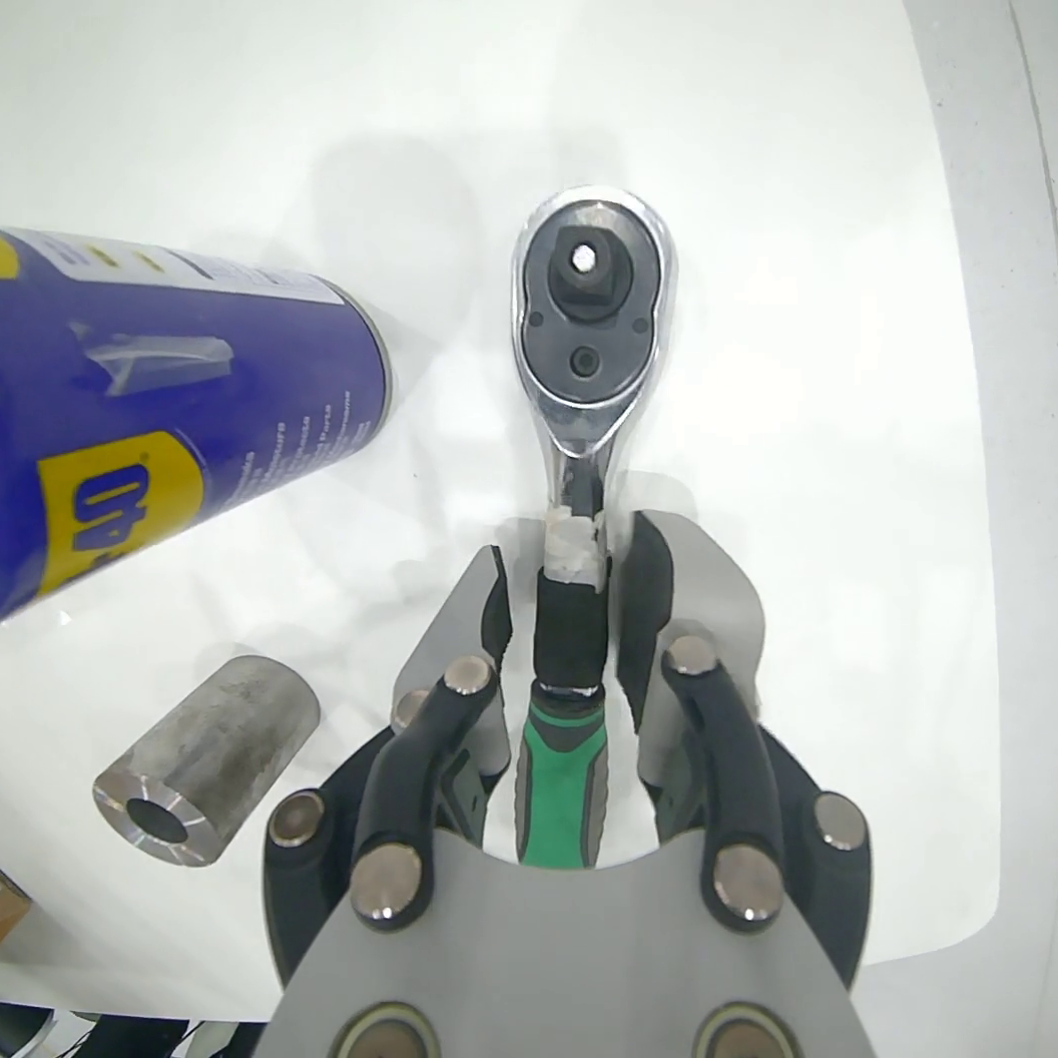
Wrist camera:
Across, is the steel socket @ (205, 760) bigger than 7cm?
No
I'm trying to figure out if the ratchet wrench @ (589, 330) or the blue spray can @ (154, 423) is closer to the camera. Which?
The blue spray can
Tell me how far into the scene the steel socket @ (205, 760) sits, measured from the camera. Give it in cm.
12.6cm
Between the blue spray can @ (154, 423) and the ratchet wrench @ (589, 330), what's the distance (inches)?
2.6in
